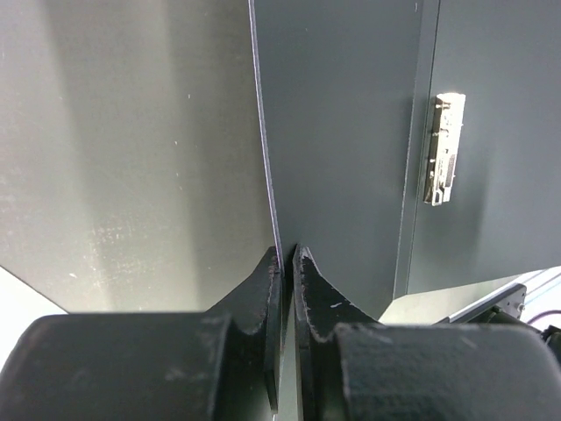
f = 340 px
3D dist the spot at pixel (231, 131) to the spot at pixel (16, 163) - 11 cm.
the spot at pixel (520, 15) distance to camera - 31 cm.
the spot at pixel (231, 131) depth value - 22 cm.
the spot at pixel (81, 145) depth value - 18 cm.
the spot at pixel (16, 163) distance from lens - 17 cm.
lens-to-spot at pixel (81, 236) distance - 19 cm.
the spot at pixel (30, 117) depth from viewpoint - 16 cm.
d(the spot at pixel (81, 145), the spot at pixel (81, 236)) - 5 cm.
